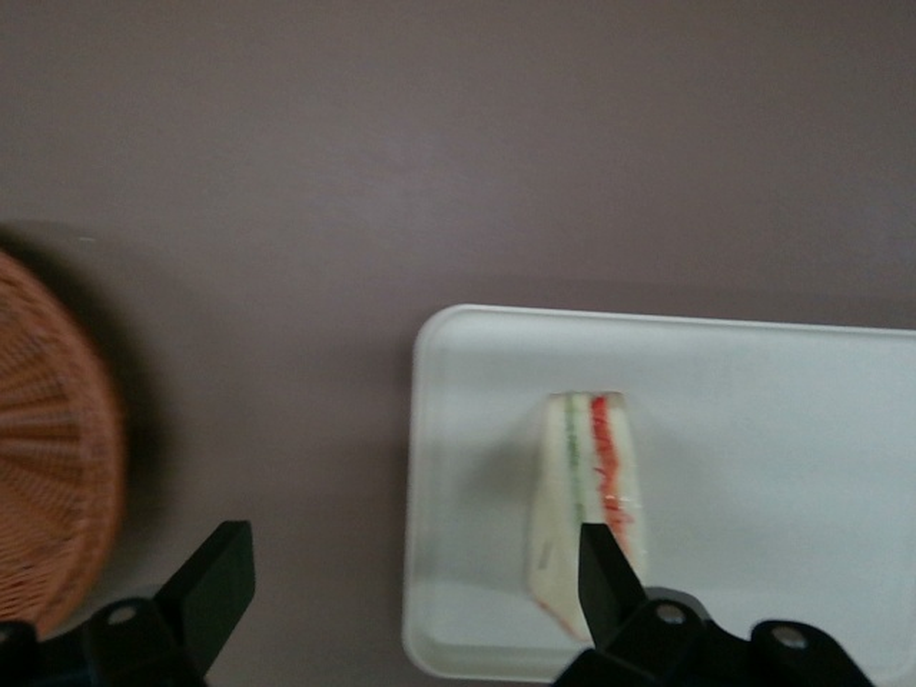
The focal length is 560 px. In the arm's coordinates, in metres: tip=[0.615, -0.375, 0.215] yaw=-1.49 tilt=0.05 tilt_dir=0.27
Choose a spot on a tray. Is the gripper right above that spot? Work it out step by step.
Tray: pixel (773, 415)
Spot straight below the gripper: (444, 392)
Gap right in the image ~ 0.221 m
Gap up in the image ~ -0.019 m
Image right, in the arm's axes = (cos(yaw), sin(yaw)) = (cos(-1.49), sin(-1.49)) = (0.081, -0.997)
Image up, in the arm's axes = (-sin(yaw), cos(yaw)) = (0.997, 0.081)
Move = gap right * image right + gap up * image up = 0.221 * (0.081, -0.997) + (-0.019) * (0.997, 0.081) = (-0.001, -0.222) m
New position = tip + move = (0.615, -0.375) + (-0.001, -0.222) = (0.614, -0.597) m
Distance to move = sqrt((-0.001)**2 + (-0.222)**2) = 0.222 m
Lined up (within 0.02 m)? 0.222 >= 0.02, so no
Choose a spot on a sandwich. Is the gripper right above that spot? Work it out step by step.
Sandwich: pixel (587, 487)
Spot straight below the gripper: (444, 392)
Gap right in the image ~ 0.085 m
Gap up in the image ~ -0.049 m
Image right, in the arm's axes = (cos(yaw), sin(yaw)) = (cos(-1.49), sin(-1.49)) = (0.081, -0.997)
Image up, in the arm's axes = (-sin(yaw), cos(yaw)) = (0.997, 0.081)
Move = gap right * image right + gap up * image up = 0.085 * (0.081, -0.997) + (-0.049) * (0.997, 0.081) = (-0.042, -0.089) m
New position = tip + move = (0.615, -0.375) + (-0.042, -0.089) = (0.573, -0.464) m
Distance to move = sqrt((-0.042)**2 + (-0.089)**2) = 0.098 m
Lined up (within 0.02 m)? 0.098 >= 0.02, so no
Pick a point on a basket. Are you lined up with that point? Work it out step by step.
Basket: pixel (45, 458)
Spot straight below the gripper: (444, 392)
Gap right in the image ~ -0.264 m
Gap up in the image ~ -0.041 m
Image right, in the arm's axes = (cos(yaw), sin(yaw)) = (cos(-1.49), sin(-1.49)) = (0.081, -0.997)
Image up, in the arm's axes = (-sin(yaw), cos(yaw)) = (0.997, 0.081)
Move = gap right * image right + gap up * image up = -0.264 * (0.081, -0.997) + (-0.041) * (0.997, 0.081) = (-0.062, 0.260) m
New position = tip + move = (0.615, -0.375) + (-0.062, 0.260) = (0.553, -0.115) m
Distance to move = sqrt((-0.062)**2 + 0.260**2) = 0.267 m
Lined up (within 0.02 m)? 0.267 >= 0.02, so no
